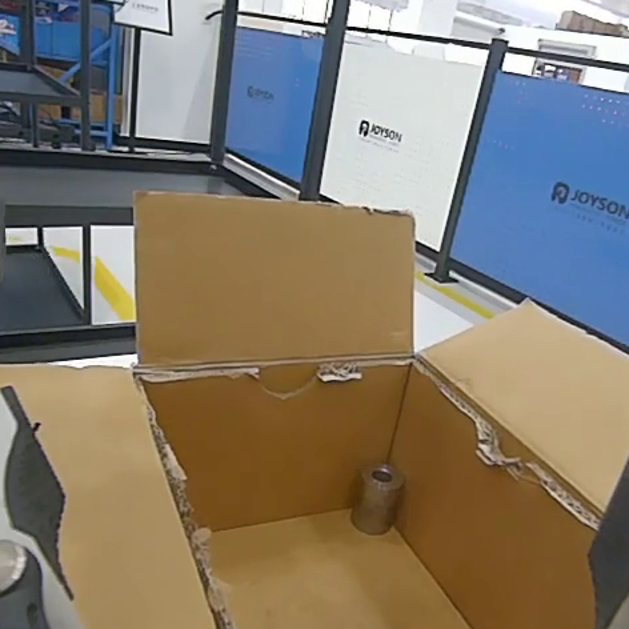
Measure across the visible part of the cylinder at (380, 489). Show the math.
True size ~ 6.1 cm
Edge pixels: (370, 534), (386, 464)
Size in pixels = sqrt((386 - 370)**2 + (534 - 464)**2) = 72 px
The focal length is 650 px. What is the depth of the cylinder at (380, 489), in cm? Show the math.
Distance from the camera = focal length * true size / size in pixels = 650 * 6.1 / 72 = 55.1 cm
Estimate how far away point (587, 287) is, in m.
2.744
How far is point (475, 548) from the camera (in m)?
0.475
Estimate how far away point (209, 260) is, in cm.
46.1
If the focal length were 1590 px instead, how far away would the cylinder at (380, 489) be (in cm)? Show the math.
Distance from the camera = focal length * true size / size in pixels = 1590 * 6.1 / 72 = 134.7 cm
